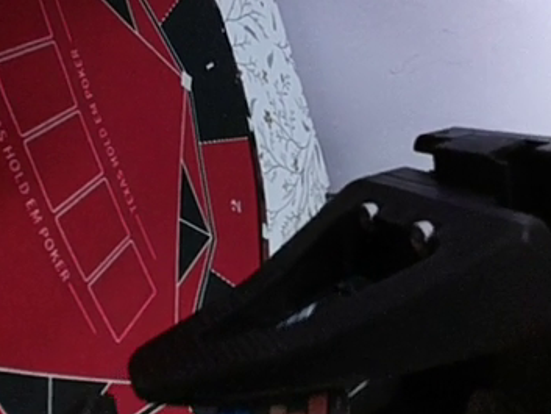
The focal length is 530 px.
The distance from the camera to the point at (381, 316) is 0.085 m.
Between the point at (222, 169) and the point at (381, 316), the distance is 0.322 m.
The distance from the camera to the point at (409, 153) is 0.704 m.
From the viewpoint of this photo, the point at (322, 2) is 0.637 m away.
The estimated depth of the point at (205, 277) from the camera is 0.351 m.
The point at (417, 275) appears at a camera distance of 0.088 m.
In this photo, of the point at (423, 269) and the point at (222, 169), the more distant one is the point at (222, 169).
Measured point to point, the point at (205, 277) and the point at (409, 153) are 0.437 m apart.
